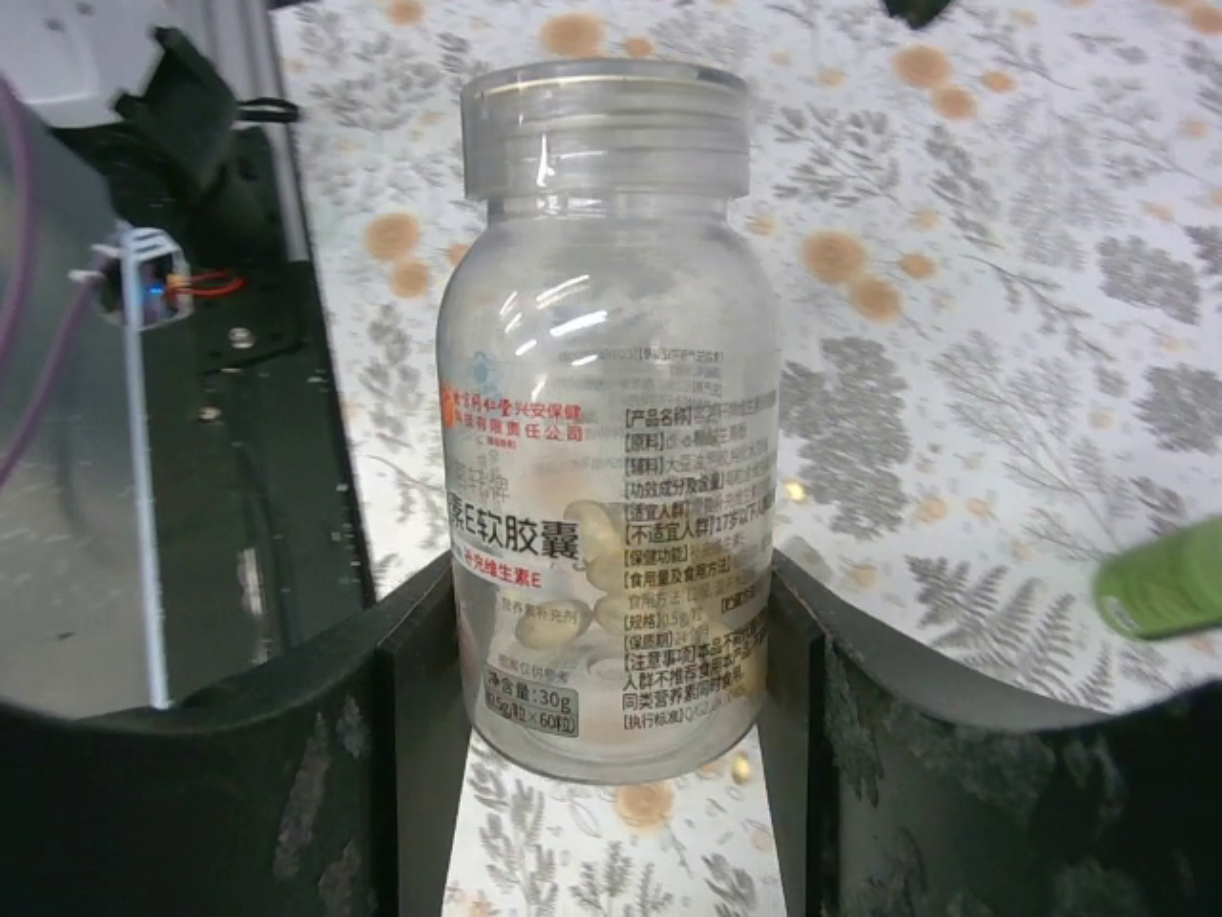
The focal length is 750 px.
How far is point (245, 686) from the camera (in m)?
0.08
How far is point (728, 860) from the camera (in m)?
0.38
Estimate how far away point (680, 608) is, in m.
0.10
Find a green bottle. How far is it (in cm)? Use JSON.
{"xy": [1156, 591], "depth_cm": 35.6}
